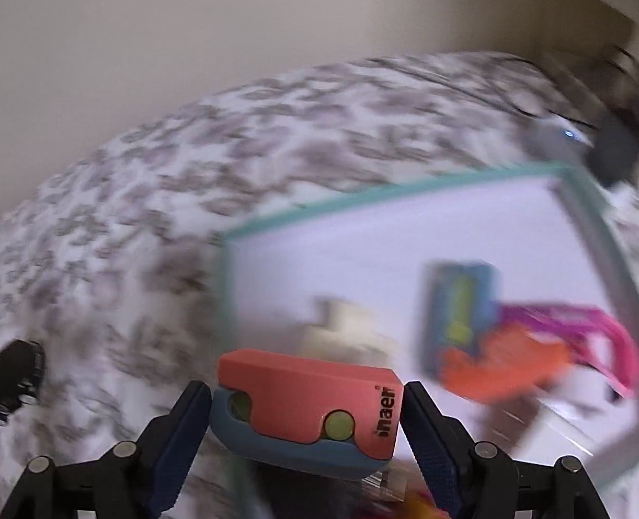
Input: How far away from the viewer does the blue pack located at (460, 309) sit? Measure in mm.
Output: 175 millimeters.
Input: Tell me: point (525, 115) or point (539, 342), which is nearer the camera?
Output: Point (539, 342).
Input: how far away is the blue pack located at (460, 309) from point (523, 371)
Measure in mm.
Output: 56 millimeters.
